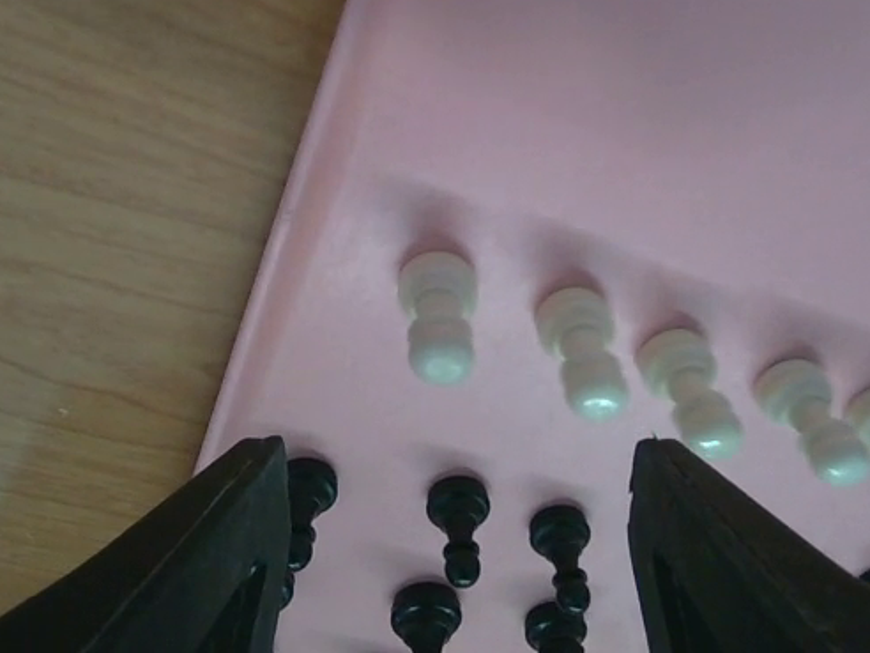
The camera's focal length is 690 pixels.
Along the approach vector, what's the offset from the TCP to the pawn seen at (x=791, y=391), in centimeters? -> ~5.2 cm
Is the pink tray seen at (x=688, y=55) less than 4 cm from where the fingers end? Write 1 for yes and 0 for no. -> 0
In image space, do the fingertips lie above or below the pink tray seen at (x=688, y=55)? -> below
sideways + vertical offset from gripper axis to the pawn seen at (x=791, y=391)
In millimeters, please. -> 73 mm right; 25 mm down
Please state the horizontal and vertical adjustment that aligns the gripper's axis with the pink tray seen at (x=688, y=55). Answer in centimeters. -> 4.1 cm right; 4.8 cm up
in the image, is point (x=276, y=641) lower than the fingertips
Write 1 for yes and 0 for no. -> 1
